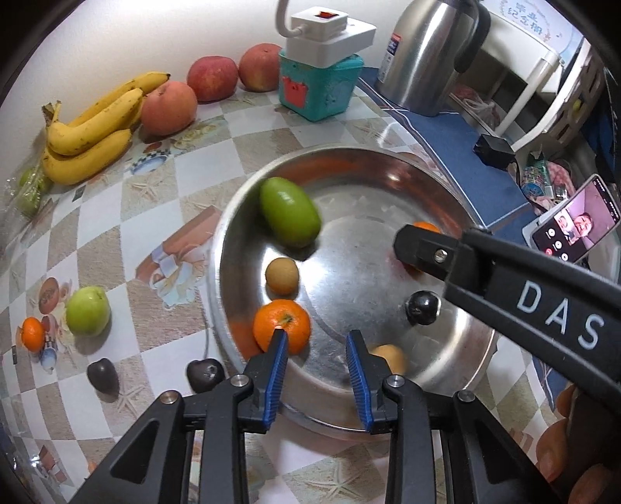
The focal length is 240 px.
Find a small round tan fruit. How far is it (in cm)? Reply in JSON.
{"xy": [281, 273], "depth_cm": 15.9}
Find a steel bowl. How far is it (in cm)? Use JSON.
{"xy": [354, 284], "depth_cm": 18.5}
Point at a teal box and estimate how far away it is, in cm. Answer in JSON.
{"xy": [318, 93], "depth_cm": 20.6}
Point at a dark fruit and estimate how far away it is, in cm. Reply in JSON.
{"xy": [205, 373], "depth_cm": 13.2}
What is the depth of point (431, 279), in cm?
19.6
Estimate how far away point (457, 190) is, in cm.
24.3
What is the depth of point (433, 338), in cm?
17.7
